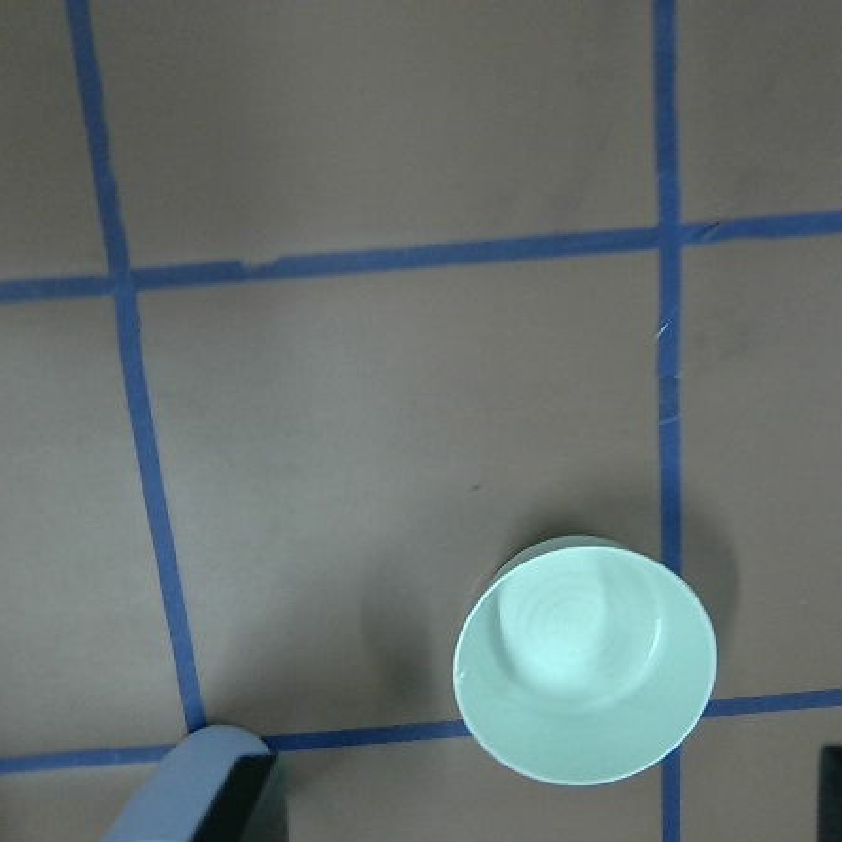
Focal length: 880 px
Input: What side-to-side motion aligns the claw with the mint green bowl at pixel (584, 665) (centimetres)?
Output: 3.9 centimetres right.
Input: How far is the mint green bowl at pixel (584, 665) beyond where the jaws currently end, along the gripper axis (centimetres)?
Output: 27.6 centimetres.
